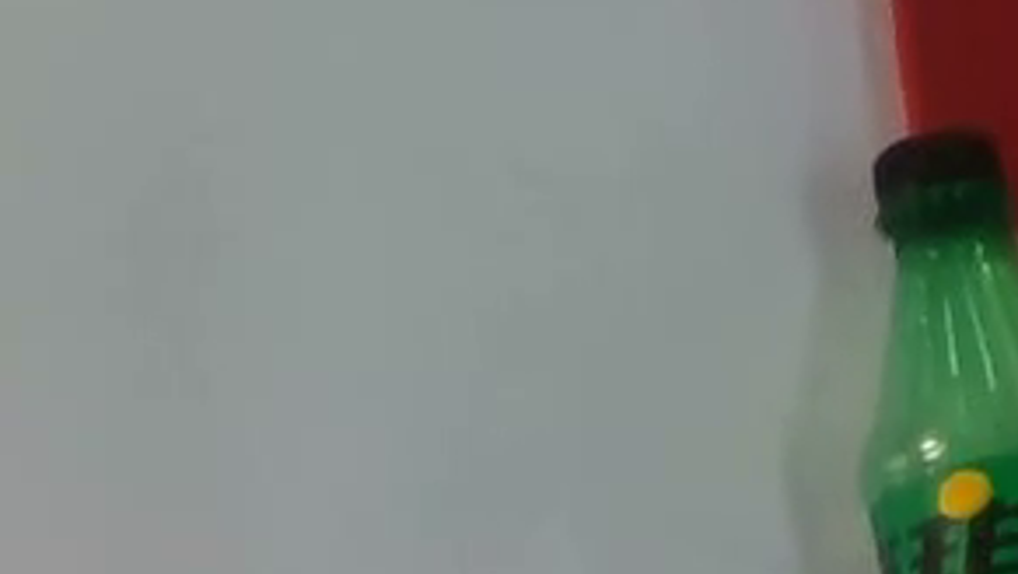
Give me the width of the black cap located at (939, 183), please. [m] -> 0.028 m.
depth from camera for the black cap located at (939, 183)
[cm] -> 48.1 cm.
